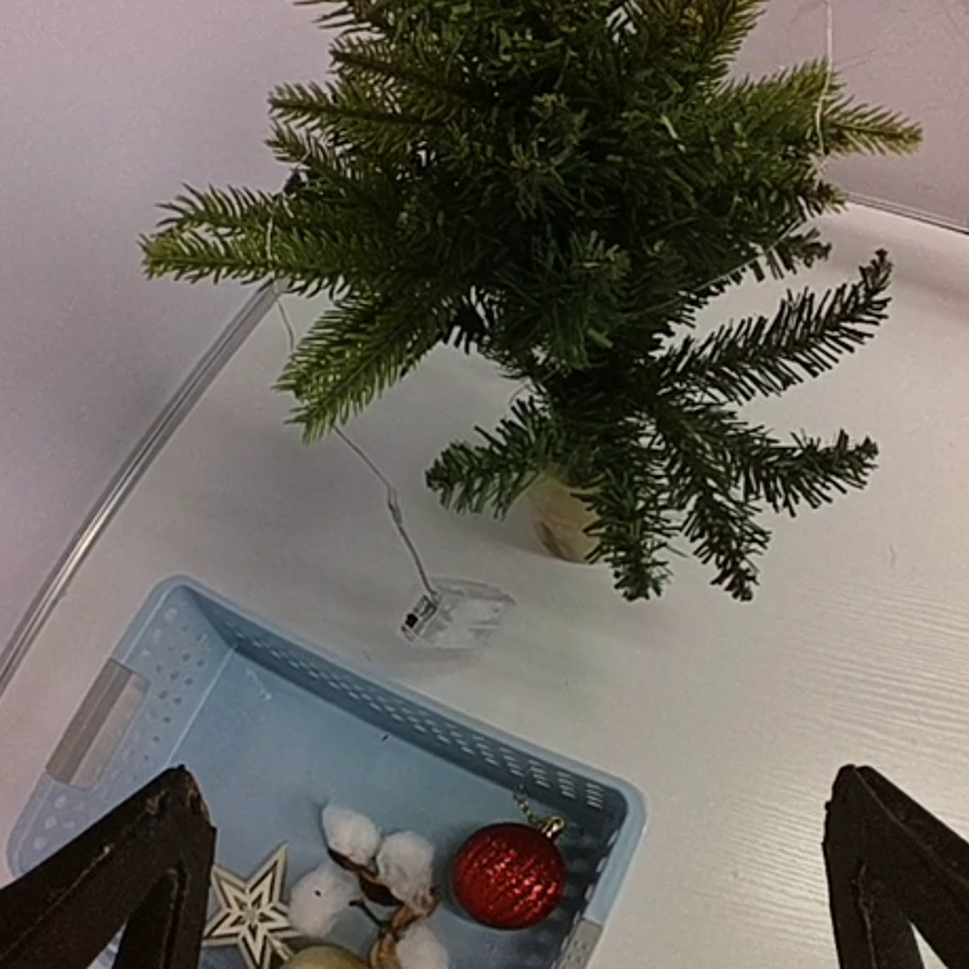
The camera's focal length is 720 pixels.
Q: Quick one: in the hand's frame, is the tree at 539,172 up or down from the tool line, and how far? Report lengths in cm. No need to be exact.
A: up: 8 centimeters
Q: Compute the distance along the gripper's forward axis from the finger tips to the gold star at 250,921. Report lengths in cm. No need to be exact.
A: about 12 centimeters
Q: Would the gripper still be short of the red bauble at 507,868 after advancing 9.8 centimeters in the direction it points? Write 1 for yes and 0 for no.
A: 1
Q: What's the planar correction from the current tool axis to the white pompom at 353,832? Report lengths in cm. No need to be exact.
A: left: 9 centimeters, down: 25 centimeters
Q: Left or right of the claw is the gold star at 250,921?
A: left
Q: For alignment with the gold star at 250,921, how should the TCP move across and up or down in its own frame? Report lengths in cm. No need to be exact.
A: left: 16 centimeters, down: 30 centimeters
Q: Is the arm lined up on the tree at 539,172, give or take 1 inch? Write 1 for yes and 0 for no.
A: 0
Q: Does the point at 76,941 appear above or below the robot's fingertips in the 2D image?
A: below
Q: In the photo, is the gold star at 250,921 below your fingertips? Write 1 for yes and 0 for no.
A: 1
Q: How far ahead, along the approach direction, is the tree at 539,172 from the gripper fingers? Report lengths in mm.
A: about 118 millimeters
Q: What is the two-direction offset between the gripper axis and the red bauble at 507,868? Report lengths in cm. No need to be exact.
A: left: 1 centimeter, down: 23 centimeters
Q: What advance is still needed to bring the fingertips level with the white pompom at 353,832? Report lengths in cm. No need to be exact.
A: about 16 centimeters
